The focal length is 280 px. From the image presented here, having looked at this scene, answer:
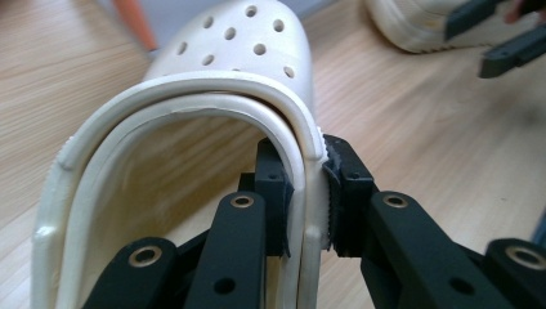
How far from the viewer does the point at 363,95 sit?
264 mm

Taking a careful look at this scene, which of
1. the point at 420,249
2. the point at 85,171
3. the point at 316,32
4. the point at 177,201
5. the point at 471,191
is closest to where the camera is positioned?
the point at 420,249

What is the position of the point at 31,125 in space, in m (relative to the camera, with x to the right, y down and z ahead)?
(-0.155, -0.019, 0.178)

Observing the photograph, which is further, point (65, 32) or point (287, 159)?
point (65, 32)

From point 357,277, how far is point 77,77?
24.3 centimetres

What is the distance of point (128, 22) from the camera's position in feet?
0.67

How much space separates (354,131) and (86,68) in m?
0.22

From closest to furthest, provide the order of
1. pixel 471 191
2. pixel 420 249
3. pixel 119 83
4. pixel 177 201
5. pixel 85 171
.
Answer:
1. pixel 420 249
2. pixel 85 171
3. pixel 177 201
4. pixel 119 83
5. pixel 471 191

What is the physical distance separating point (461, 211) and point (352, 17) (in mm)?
226

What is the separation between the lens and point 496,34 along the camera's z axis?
338mm

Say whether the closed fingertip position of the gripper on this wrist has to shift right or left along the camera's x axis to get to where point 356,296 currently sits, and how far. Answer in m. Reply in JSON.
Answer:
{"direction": "right", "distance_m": 0.046}

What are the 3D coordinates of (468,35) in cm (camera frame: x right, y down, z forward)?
(22.8, -14.0, 32.4)

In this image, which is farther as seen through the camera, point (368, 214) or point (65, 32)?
point (65, 32)

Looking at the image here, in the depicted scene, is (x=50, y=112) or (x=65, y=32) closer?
(x=50, y=112)

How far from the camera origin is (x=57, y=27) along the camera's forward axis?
0.691 feet

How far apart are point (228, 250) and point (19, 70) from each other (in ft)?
0.74

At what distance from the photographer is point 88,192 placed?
0.268ft

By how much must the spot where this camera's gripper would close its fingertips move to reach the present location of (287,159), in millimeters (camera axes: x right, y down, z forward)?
(-5, -1, -25)

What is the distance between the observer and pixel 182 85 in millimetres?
81

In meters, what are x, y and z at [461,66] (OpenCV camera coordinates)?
(0.221, -0.104, 0.325)

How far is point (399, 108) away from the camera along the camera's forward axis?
0.27 metres

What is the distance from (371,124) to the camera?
0.25 meters

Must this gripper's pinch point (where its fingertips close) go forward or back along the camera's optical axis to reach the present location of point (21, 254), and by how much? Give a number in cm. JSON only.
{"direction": "forward", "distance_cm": 3.9}

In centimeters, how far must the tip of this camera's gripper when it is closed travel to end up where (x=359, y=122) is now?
15.6

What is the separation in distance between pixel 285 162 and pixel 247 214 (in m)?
0.02

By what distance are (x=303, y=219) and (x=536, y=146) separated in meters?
0.35

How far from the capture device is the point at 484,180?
261 mm
